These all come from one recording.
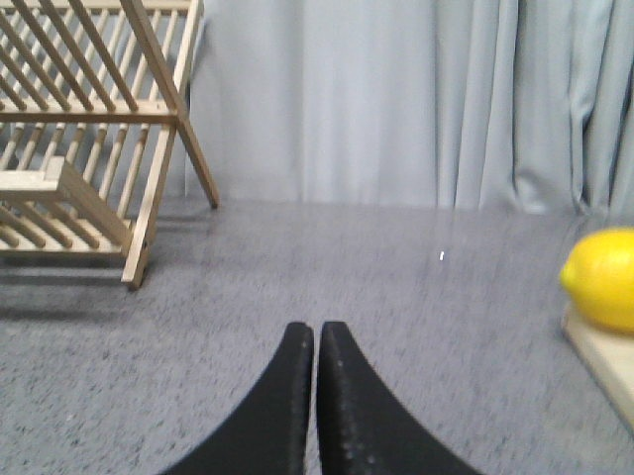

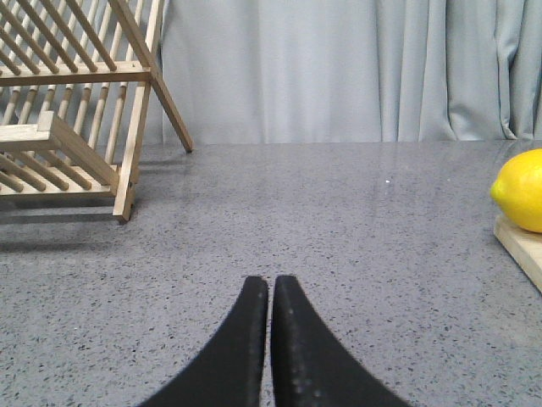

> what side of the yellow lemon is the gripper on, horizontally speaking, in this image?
Left.
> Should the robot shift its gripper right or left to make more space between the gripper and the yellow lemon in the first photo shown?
Left.
